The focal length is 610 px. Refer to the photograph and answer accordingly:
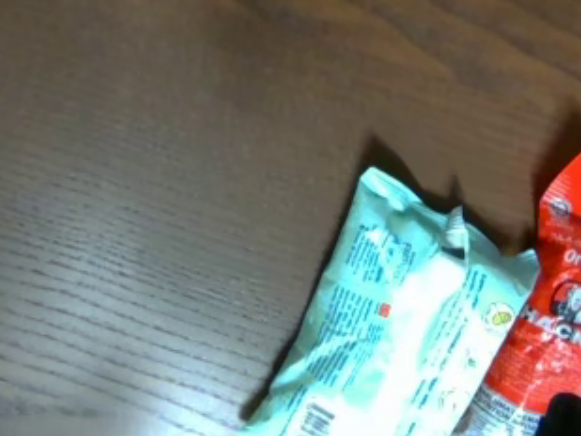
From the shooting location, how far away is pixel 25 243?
9.82 inches

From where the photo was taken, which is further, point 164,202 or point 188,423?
point 188,423

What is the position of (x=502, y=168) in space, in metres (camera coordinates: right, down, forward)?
(0.089, -0.021, 0.261)

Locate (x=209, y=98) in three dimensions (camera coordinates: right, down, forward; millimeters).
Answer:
(-33, -48, 244)

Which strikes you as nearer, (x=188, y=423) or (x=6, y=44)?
(x=6, y=44)

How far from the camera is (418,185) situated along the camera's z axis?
0.259 m

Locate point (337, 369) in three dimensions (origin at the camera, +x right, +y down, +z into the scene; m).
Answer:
(0.019, 0.061, 0.248)

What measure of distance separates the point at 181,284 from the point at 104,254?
3.5 cm

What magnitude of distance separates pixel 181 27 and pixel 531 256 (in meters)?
0.167

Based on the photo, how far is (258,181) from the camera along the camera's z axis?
0.253 metres

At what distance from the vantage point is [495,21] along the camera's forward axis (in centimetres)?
24.9

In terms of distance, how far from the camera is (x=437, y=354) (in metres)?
0.242

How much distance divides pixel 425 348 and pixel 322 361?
1.63 inches

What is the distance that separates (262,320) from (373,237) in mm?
62

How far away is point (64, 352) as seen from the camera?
10.25 inches

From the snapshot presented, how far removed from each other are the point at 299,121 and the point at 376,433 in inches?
5.13

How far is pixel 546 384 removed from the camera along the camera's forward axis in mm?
247

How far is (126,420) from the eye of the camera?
0.269 m

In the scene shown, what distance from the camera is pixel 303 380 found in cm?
25.2

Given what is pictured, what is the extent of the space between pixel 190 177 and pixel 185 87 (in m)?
0.036
